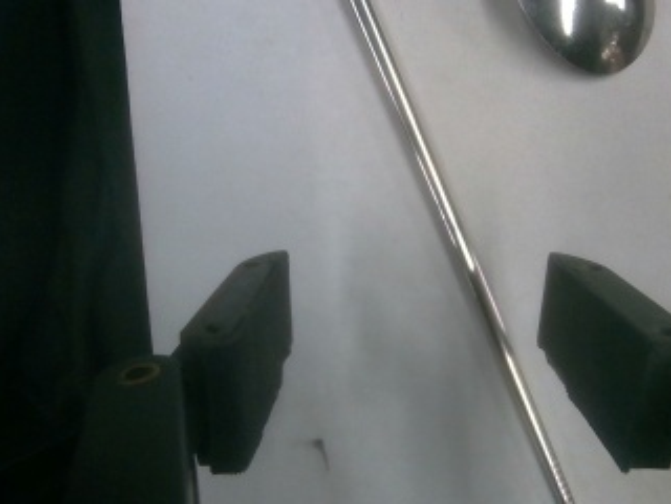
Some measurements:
Input: Less than 11 centimetres from the camera: is that where the spot at pixel <103, 347> is?
Output: no
Input: the depth at the metal rod seen at <435, 200>?
Output: ~13.0 centimetres
Input: Which is the closer of the two, the spot at pixel <435, 263> or the spot at pixel <229, 332>?
Output: the spot at pixel <229, 332>
Input: Is the spot at pixel <49, 404> nearer than 50 centimetres to the camera or not?
Output: yes
Input: Compare the depth of the spot at pixel <179, 127> and the spot at pixel <99, 85>. Which is farther?
Output: the spot at pixel <99, 85>
Input: The spot at pixel <40, 347> is how far from the camera?
Output: ~21.4 centimetres
